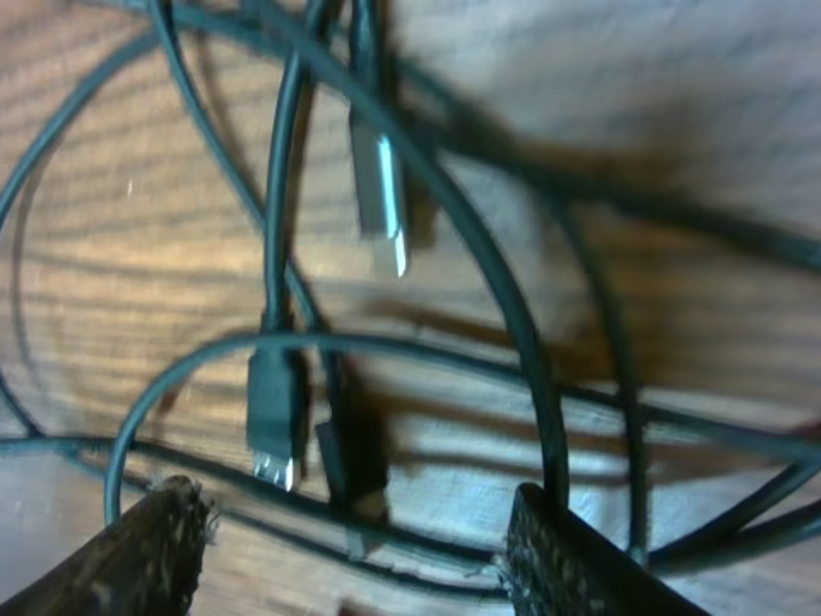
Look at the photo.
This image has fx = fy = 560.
How far is it, along the gripper's heading, from the fingertips to the plug at (x=276, y=367)?
About 41 mm.
Is the pointing axis of your fingers within 10 mm of the plug at (x=276, y=367)?
No.
